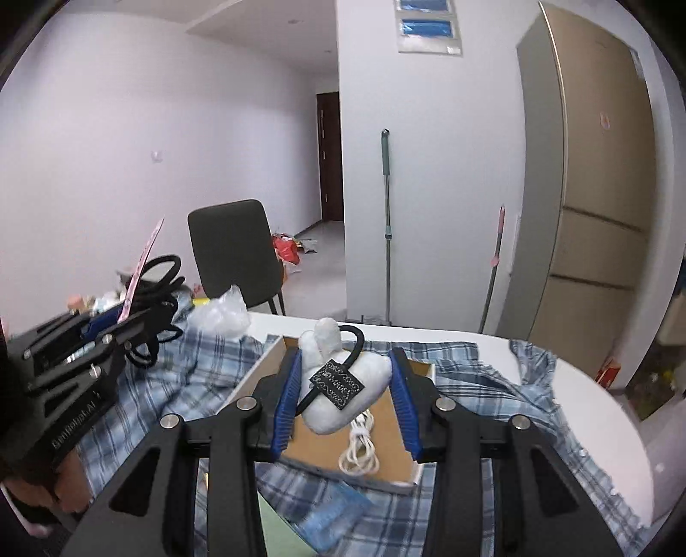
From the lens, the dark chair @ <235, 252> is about 107 cm away.
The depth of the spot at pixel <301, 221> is 364 cm.
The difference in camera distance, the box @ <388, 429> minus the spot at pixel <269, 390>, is 21 cm.
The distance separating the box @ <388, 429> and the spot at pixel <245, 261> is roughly 99 cm.
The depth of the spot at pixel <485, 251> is 123 cm.
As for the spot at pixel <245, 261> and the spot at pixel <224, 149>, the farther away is the spot at pixel <224, 149>.
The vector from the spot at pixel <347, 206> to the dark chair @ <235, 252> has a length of 64 cm.
